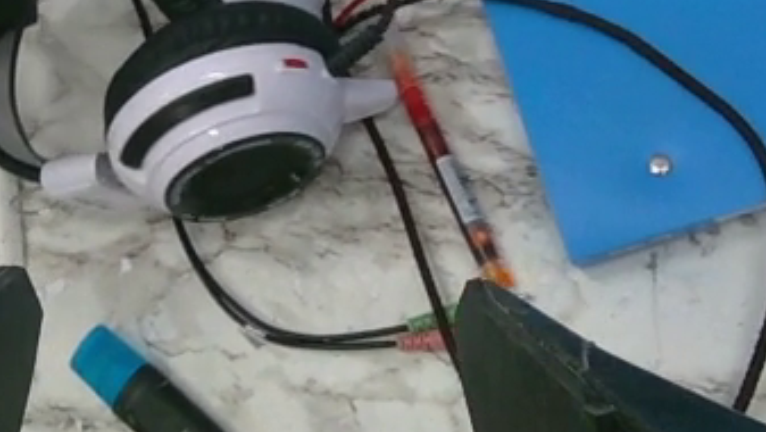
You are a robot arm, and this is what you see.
If this photo were rotated 180 degrees, which would then sit nearer the bottom edge, the red pen at x=473, y=223 or the white-and-black headphones at x=226, y=110?
The white-and-black headphones
If a robot misplaced the red pen at x=473, y=223 onto the black ear cup at x=226, y=28's location, which direction in the image fixes it, right or left?
Right
If you stood in front of the camera looking at it, would the white-and-black headphones at x=226, y=110 be on your right?
Yes
If the black ear cup at x=226, y=28 were pushed toward the right edge of the photo, would it get horizontally farther from the red pen at x=473, y=223?
No
After turning the picture upside down, would the black ear cup at x=226, y=28 end up nearer the top edge than the red pen at x=473, y=223?
No
